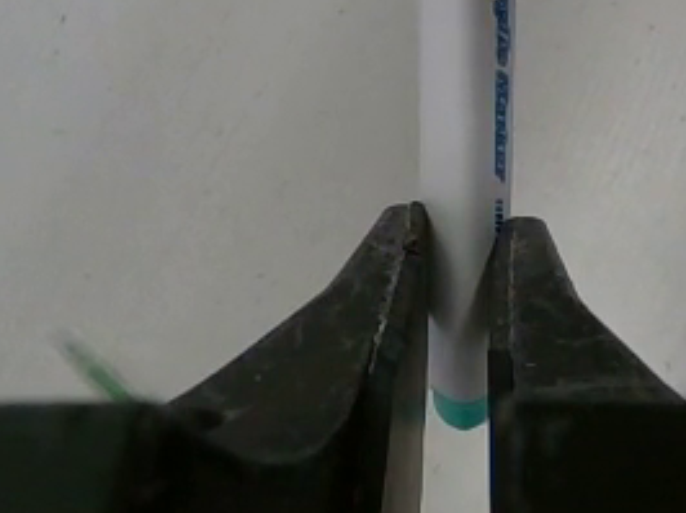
I'd like to know which is nearer the camera: the spot at x=114, y=158 or the spot at x=545, y=313.
The spot at x=545, y=313
Checking: how far is the spot at x=607, y=284 from my camera right now?
Approx. 338 mm
Depth ordering question: the spot at x=37, y=305 in front of the spot at x=455, y=375 relative to the camera?
No
What's the distance to the spot at x=76, y=269 from the camera position?
Approx. 408 mm
Depth estimate for the spot at x=254, y=256, please.
Approx. 385 mm
How far from the spot at x=607, y=284 is the spot at x=37, y=305?
Approx. 215 mm
